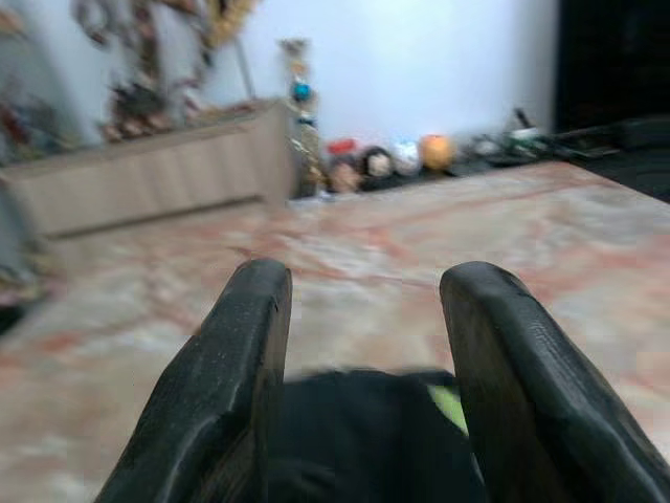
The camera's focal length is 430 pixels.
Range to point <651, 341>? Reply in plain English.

I'd say 0.335 meters.

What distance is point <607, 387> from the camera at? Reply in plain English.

0.061 meters.

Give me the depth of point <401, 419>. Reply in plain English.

I'd estimate 0.201 meters.

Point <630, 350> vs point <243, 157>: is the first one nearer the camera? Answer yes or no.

Yes

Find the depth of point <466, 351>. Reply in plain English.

Estimated at 0.091 meters.

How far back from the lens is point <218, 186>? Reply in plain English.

It's 0.929 meters away.

